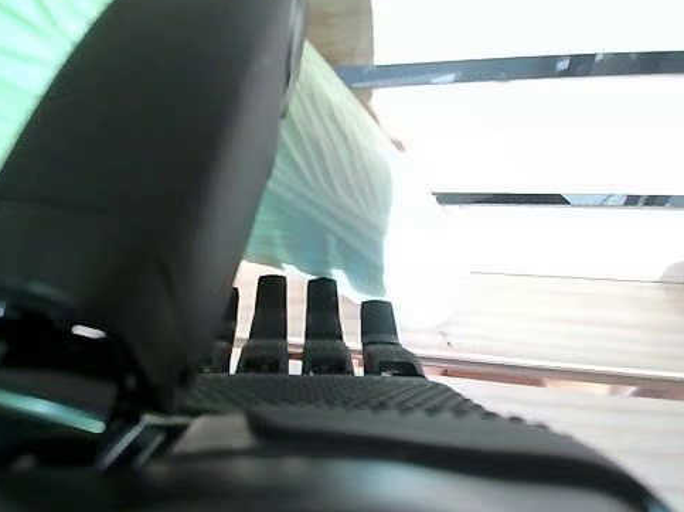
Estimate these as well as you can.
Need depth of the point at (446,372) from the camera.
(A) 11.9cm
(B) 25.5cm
B
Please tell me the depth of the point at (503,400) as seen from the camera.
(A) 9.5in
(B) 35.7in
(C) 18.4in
A
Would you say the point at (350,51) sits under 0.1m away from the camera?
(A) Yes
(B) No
B
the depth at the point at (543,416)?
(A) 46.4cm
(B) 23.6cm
B
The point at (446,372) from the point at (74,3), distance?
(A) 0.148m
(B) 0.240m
B
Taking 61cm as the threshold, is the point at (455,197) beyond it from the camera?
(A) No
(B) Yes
A
